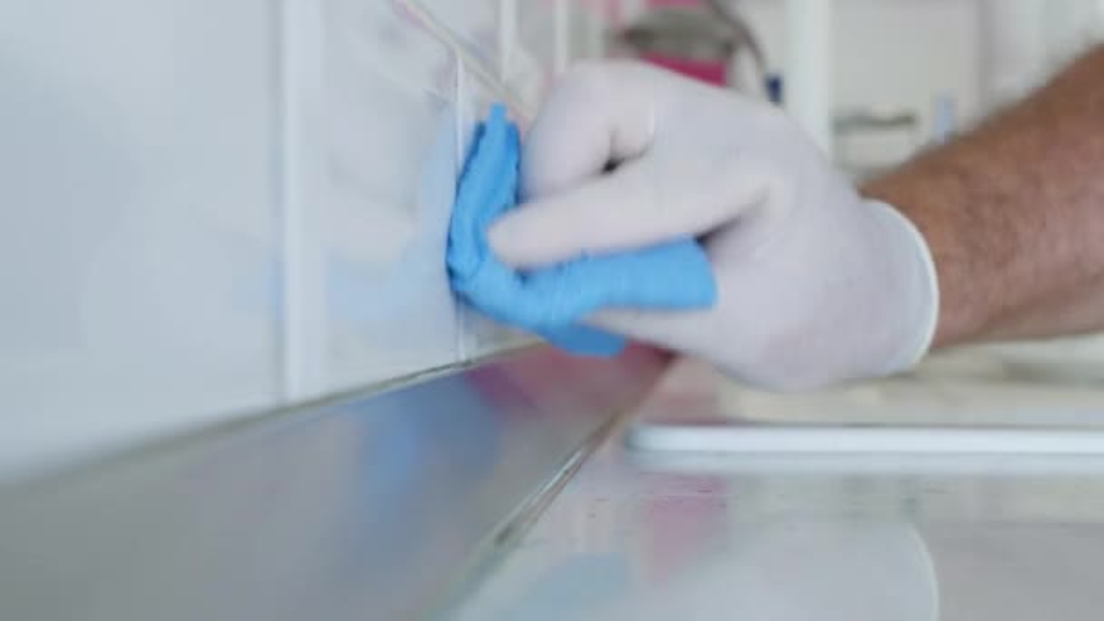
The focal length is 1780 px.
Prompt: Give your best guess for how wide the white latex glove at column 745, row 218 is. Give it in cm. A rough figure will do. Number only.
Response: 9

